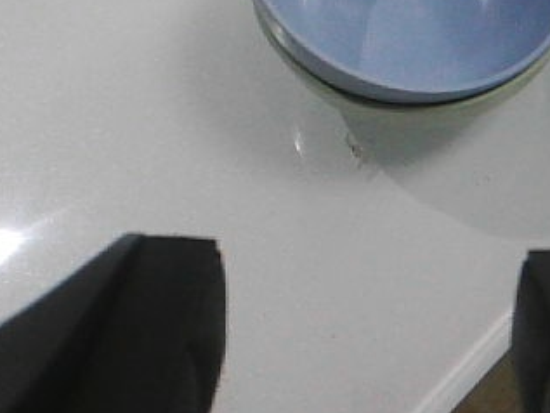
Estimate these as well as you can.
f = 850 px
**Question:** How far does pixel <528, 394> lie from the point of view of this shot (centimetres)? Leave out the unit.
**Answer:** 10.5

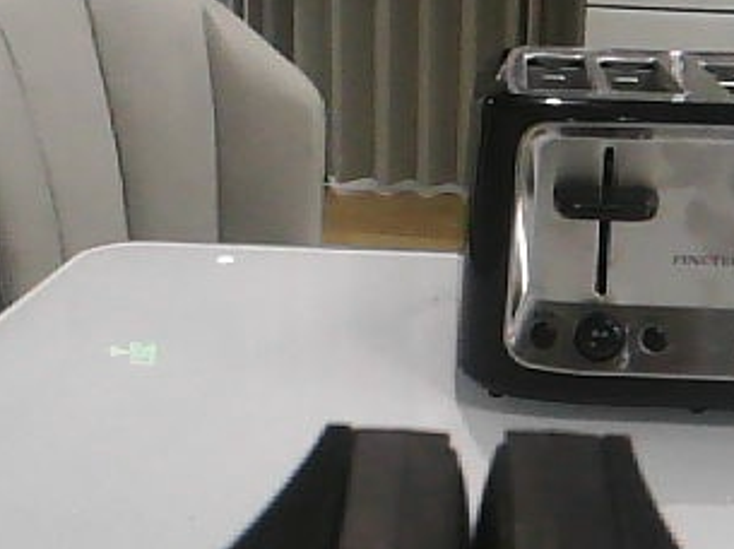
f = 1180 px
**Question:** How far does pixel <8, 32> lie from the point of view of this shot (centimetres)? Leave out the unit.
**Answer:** 155.3

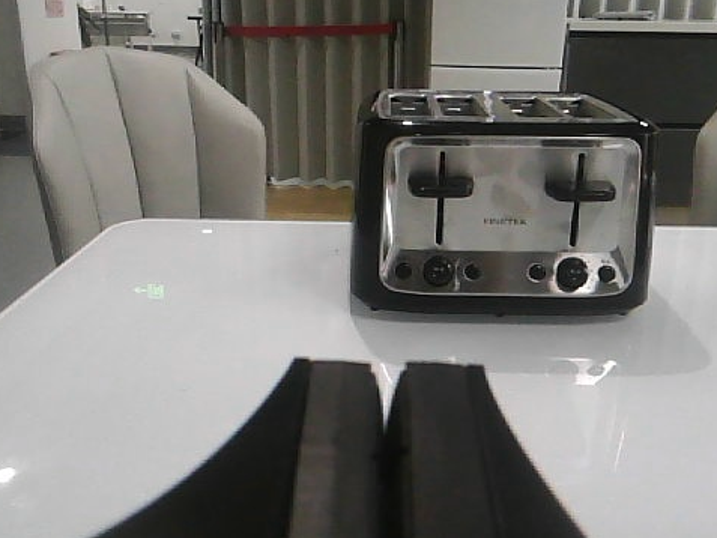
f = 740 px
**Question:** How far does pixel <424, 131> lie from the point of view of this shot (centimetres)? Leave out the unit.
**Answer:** 59.9

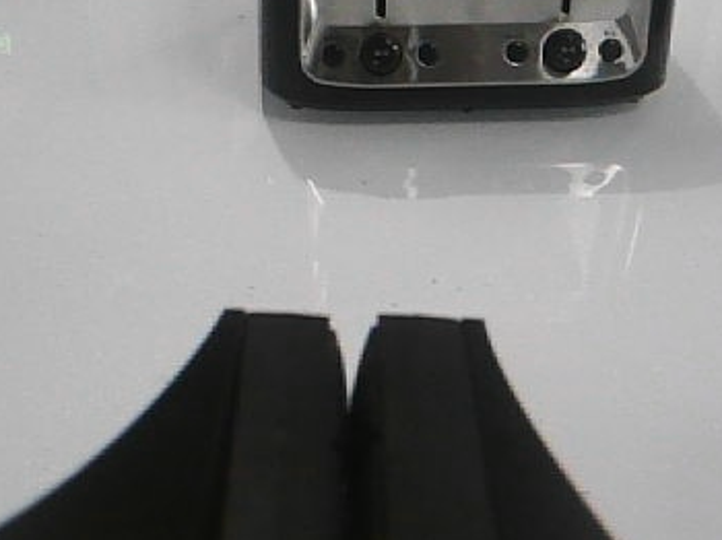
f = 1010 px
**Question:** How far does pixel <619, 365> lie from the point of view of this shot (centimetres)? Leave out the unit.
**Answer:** 45.4

